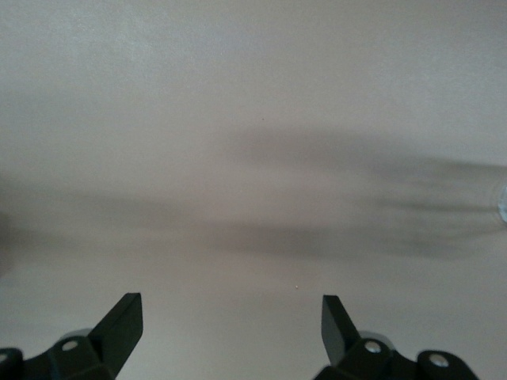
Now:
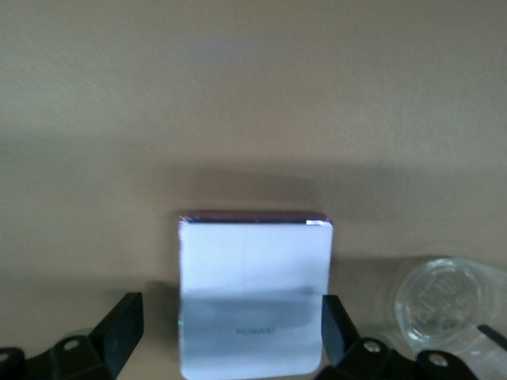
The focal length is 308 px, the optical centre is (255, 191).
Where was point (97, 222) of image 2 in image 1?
[340, 131]
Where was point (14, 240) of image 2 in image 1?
[295, 138]
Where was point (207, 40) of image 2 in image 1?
[421, 25]
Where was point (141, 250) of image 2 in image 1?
[360, 149]
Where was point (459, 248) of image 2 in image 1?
out of view
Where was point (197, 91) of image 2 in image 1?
[409, 56]
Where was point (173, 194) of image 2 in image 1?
[384, 117]
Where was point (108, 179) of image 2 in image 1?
[351, 106]
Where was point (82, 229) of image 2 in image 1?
[332, 134]
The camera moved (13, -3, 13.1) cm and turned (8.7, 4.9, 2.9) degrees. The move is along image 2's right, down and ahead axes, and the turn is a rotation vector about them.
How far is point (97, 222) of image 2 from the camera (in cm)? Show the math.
Same point in image 1: (340, 131)
Lens distortion: small
With the camera's turn undone = (340, 131) rotated by (-8.7, -4.9, -2.9) degrees = (309, 176)
Parallax in x = 309 - 97 = 212 px
Pixels from centre = 309 - 255 = 54 px
Depth = (focal length × move right - pixels from centre × move ahead) / parallax = (308 × 13 - 54 × 13.1) / 212 = (4004 - 707.4) / 212 = 3296.6 / 212 = 15.5 cm
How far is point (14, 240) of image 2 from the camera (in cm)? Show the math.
Same point in image 1: (295, 138)
Lens distortion: small
With the camera's turn undone = (295, 138) rotated by (-8.7, -4.9, -2.9) degrees = (267, 184)
Parallax in x = 267 - 14 = 253 px
Pixels from centre = 267 - 255 = 12 px
Depth = (focal length × move right - pixels from centre × move ahead) / parallax = (308 × 13 - 12 × 13.1) / 253 = (4004 - 157.2) / 253 = 3846.8 / 253 = 15.2 cm
